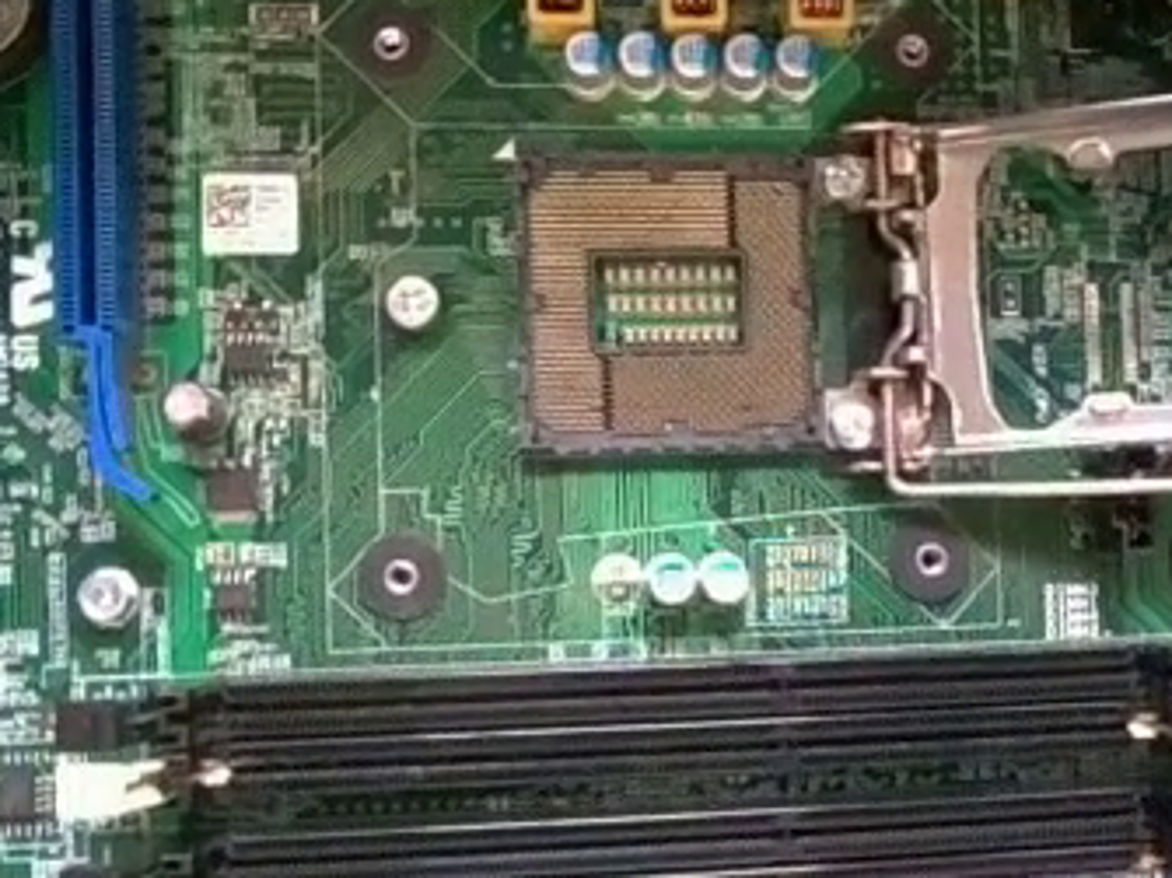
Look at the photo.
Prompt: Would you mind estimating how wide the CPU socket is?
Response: It measures about 4.0 centimeters.

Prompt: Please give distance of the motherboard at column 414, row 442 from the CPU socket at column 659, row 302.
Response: I get 4.0 centimeters.

